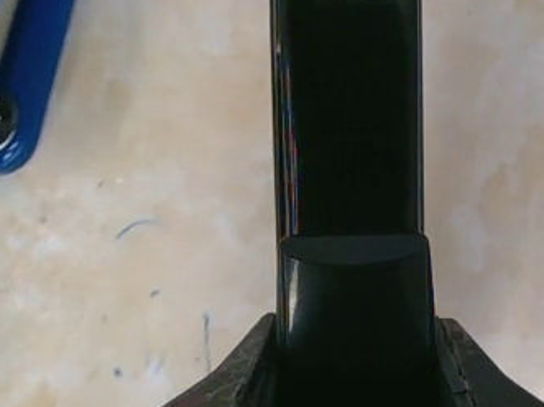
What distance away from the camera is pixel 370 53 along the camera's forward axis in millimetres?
123

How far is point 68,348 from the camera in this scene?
0.300 m

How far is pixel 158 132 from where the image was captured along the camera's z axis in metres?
0.296

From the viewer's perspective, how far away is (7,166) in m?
0.308

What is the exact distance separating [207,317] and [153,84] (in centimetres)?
9.6

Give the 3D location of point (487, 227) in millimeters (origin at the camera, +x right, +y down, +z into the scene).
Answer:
(81, 9, 258)

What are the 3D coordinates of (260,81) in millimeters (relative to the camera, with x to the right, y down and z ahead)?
(-3, -48, 286)

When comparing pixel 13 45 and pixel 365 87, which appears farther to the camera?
pixel 13 45

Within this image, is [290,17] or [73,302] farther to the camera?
[73,302]

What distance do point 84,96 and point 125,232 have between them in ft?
0.191

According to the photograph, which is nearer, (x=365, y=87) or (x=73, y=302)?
(x=365, y=87)

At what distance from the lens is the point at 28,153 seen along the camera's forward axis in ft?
1.010

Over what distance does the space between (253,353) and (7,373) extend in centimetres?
22.0

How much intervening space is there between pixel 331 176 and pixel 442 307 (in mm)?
153

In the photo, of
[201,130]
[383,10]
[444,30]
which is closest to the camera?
[383,10]

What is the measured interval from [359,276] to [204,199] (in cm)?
17.5

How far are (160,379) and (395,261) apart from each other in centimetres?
19.2

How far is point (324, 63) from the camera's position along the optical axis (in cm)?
12.3

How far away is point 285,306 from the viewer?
0.123 metres

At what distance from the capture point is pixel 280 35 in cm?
12.4

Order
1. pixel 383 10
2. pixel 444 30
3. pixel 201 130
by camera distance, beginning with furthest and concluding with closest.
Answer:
pixel 201 130, pixel 444 30, pixel 383 10

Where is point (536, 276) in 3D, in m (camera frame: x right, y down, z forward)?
(0.098, 0.027, 0.252)

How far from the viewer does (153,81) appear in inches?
11.71
